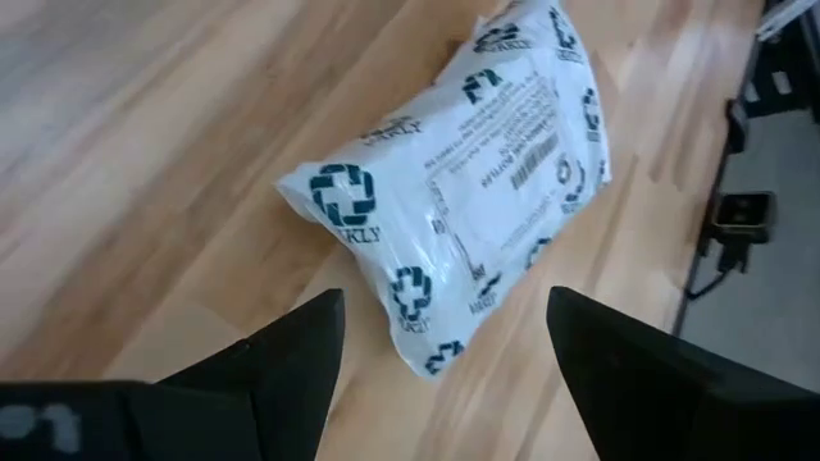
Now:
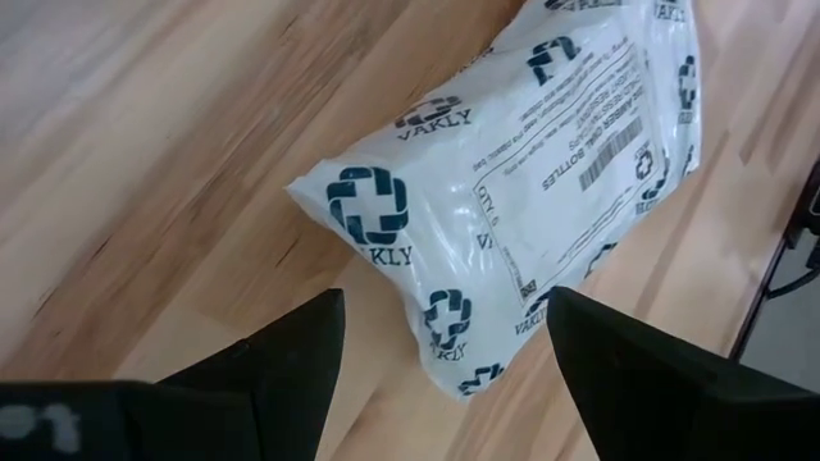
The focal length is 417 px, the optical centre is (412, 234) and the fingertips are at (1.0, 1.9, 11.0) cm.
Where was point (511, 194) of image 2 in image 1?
[457, 189]
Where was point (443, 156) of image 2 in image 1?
[401, 156]
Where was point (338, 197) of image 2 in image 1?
[319, 188]
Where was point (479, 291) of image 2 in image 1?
[437, 270]
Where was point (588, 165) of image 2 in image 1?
[517, 169]
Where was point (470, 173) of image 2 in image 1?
[423, 170]
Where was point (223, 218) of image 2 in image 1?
[216, 219]
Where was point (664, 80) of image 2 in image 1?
[571, 105]
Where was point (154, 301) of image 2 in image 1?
[157, 290]
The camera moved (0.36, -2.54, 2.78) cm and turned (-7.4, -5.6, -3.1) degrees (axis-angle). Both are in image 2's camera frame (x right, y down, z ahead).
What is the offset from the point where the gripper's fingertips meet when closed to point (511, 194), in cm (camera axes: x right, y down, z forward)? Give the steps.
In image 1: (457, 189)
Lens distortion: small
Without the rotation = (457, 189) rotated by (7.4, 5.6, 3.1) degrees = (504, 136)
Shift in y = 136 - 194 = -58 px
Pixels from centre = 136 - 234 = -98 px
Depth = (focal length * move down - pixels from centre * move ahead) / shift = (417 * (-2.54) - (-98) * 2.78) / (-58) = (-1059.18 - (-272.44)) / (-58) = -786.74 / (-58) = 13.6 cm
Right of the camera = (x - centre x) * depth / focal length = (511 - 412) * 13.6 / 417 = 3.2 cm
Down from the camera = (y - centre y) * depth / focal length = (194 - 234) * 13.6 / 417 = -1.3 cm
From the fingertips = (right, down, depth) - fingertips = (3.2, -1.3, 13.6) - (1.0, 1.9, 11.0) = (2.2, -3.2, 2.6) cm
Between the fingers? no
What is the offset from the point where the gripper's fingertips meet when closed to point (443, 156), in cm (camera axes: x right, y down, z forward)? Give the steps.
In image 1: (401, 156)
Lens distortion: small
Without the rotation = (401, 156) rotated by (7.4, 5.6, 3.1) degrees = (448, 99)
Shift in y = 99 - 156 = -57 px
Pixels from centre = 99 - 234 = -135 px
Depth = (focal length * move down - pixels from centre * move ahead) / shift = (417 * (-2.54) - (-135) * 2.78) / (-57) = (-1059.18 - (-375.3)) / (-57) = -683.88 / (-57) = 12.0 cm
Right of the camera = (x - centre x) * depth / focal length = (443 - 412) * 12.0 / 417 = 0.9 cm
Down from the camera = (y - centre y) * depth / focal length = (156 - 234) * 12.0 / 417 = -2.2 cm
From the fingertips = (right, down, depth) - fingertips = (0.9, -2.2, 12.0) - (1.0, 1.9, 11.0) = (-0.1, -4.1, 1.0) cm
Between the fingers? no
